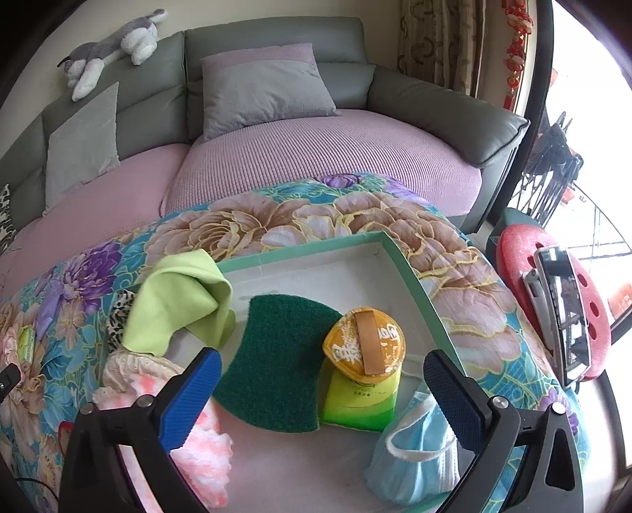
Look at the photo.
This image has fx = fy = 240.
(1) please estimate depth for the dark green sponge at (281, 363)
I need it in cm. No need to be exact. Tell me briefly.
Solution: 15 centimetres, roughly.
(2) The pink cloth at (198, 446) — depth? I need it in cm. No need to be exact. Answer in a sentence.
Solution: That's 11 centimetres.
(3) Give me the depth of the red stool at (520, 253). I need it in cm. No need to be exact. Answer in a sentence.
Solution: I'd estimate 27 centimetres.
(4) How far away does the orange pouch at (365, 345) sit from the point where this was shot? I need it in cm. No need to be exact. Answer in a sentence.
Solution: It's about 14 centimetres away.
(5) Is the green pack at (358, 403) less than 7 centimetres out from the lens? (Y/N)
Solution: N
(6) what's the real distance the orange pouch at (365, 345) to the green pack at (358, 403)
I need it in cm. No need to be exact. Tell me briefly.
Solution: Around 4 centimetres.
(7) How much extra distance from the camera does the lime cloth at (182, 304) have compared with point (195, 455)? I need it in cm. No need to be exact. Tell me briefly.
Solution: About 7 centimetres.
